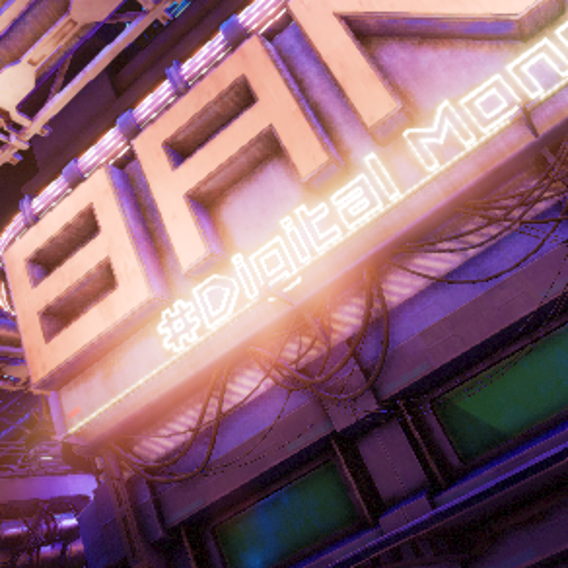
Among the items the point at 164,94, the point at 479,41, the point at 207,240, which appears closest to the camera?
the point at 479,41

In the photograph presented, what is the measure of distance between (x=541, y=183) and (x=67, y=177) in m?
10.3

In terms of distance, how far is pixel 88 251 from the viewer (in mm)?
12337

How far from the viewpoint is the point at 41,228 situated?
13.2 meters

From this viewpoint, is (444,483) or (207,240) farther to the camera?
(207,240)

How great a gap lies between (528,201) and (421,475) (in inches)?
186

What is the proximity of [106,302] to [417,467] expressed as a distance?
633cm

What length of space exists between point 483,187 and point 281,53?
189 inches

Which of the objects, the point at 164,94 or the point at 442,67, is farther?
the point at 164,94

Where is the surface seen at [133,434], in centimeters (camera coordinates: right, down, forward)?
(-300, 298, 1250)

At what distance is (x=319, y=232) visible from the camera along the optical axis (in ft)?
34.5

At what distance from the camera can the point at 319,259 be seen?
9799 mm

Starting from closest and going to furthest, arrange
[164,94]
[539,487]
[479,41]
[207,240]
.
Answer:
[539,487] → [479,41] → [207,240] → [164,94]

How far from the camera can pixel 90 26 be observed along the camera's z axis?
13093 millimetres

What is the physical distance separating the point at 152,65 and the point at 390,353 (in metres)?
12.3

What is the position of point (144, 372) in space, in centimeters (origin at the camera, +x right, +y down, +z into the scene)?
(-262, 165, 1180)

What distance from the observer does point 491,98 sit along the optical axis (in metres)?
9.48

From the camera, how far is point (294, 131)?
10416 mm

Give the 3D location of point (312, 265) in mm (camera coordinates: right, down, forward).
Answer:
(444, -308, 9857)

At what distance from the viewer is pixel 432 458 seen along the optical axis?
33.1 feet

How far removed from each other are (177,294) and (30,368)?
3.45 m

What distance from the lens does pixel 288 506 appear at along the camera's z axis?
11.7 meters
